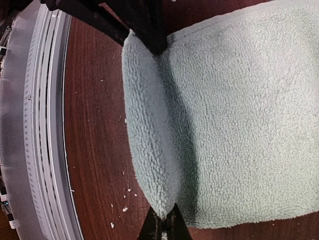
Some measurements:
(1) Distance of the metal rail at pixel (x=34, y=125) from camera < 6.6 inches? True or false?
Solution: False.
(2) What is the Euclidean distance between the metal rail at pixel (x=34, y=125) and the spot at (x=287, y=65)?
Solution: Approximately 12.5 inches.
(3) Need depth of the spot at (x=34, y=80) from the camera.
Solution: Approximately 9.1 inches.
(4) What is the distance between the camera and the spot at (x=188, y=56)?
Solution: Approximately 4.1 inches.
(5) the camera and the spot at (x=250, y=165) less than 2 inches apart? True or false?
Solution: False.
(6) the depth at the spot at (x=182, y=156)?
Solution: Approximately 3.9 inches.
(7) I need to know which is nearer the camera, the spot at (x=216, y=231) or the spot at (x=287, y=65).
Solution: The spot at (x=287, y=65).
